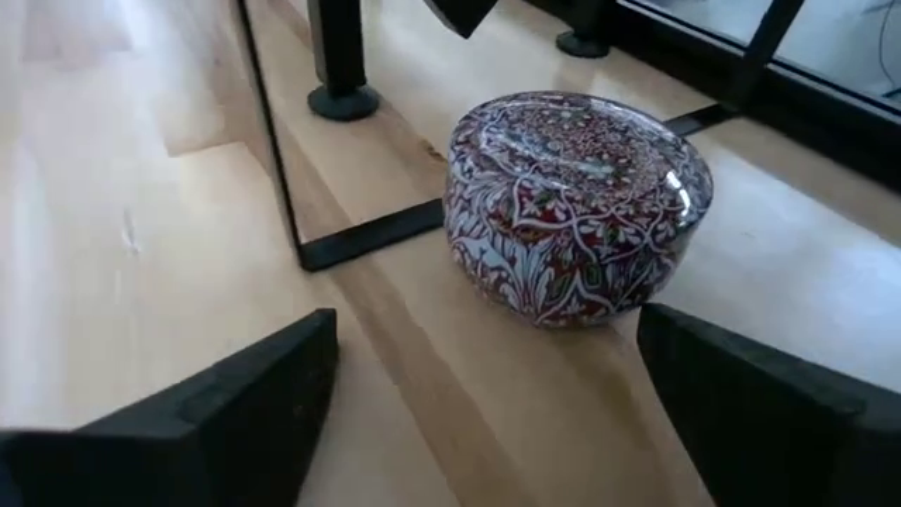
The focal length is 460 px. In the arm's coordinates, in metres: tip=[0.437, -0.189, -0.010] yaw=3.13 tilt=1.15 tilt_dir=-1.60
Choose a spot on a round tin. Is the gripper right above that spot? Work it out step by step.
Round tin: pixel (577, 204)
Going straight down, the gripper lands at: (492, 330)
Error right in the picture ≈ 0.013 m
Error up in the picture ≈ 0.006 m
Picture right, in the arm's axes = (cos(yaw), sin(yaw)) = (cos(3.13), sin(3.13)) = (-1.000, 0.012)
Picture up, in the arm's axes = (-sin(yaw), cos(yaw)) = (-0.012, -1.000)
Move = error right × picture right + error up × picture up = 0.013 × (-1.000, 0.012) + 0.006 × (-0.012, -1.000) = (-0.013, -0.006) m
Goal = tip + move = (0.437, -0.189) + (-0.013, -0.006) = (0.424, -0.195) m
Length of the move = √((-0.013)² + (-0.006)²) = 0.014 m
Lined up (within 0.02 m)? 0.014 < 0.02, so yes
